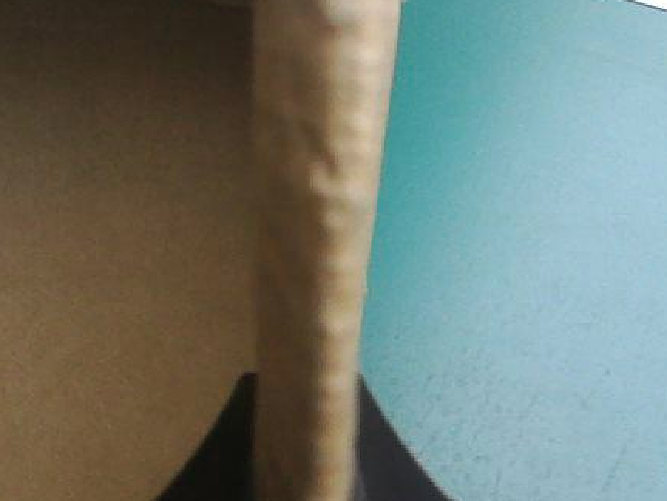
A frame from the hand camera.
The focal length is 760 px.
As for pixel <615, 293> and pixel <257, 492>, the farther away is pixel <615, 293>.
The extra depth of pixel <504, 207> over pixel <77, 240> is 28.4 cm.
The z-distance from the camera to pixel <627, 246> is 43.3 cm.
